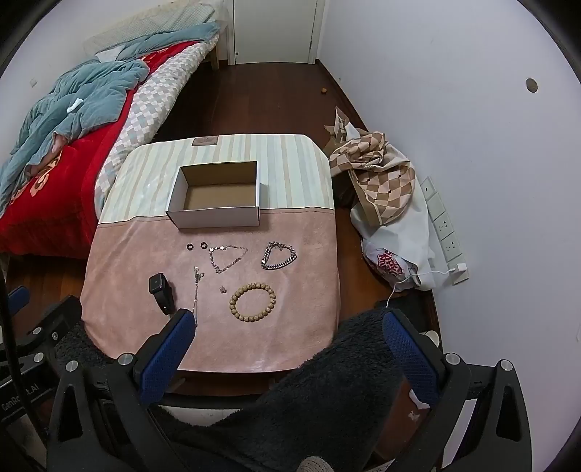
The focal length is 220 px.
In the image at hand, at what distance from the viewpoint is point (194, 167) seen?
0.445m

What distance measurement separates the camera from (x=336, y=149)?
0.894m

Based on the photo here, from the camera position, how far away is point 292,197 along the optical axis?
0.499m

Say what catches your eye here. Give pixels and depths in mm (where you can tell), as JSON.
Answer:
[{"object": "bed", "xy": [55, 145]}, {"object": "dark fleece sleeve", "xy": [327, 381]}, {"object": "heavy chain bracelet", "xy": [279, 255]}, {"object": "cloth-covered table", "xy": [127, 291], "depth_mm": 376}, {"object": "black watch", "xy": [162, 287], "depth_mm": 345}, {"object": "power strip", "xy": [445, 225], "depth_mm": 712}]

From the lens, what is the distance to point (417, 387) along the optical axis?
0.215 ft

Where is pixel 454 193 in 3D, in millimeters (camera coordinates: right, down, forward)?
(613, -197, 644)

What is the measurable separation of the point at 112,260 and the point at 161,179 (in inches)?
9.54

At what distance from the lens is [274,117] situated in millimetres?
1335

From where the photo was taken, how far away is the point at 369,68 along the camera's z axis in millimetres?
985

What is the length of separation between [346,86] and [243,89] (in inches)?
32.94

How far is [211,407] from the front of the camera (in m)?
0.326

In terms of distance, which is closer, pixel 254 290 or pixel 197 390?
pixel 254 290

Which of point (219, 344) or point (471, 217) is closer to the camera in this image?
point (219, 344)

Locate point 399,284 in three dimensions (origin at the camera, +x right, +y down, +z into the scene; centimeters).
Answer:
(43.5, 14.6, 78.9)

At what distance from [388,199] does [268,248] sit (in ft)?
1.942

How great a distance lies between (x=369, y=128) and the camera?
3.976ft

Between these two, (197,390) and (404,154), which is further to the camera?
(404,154)

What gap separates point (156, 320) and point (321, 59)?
2.603 meters
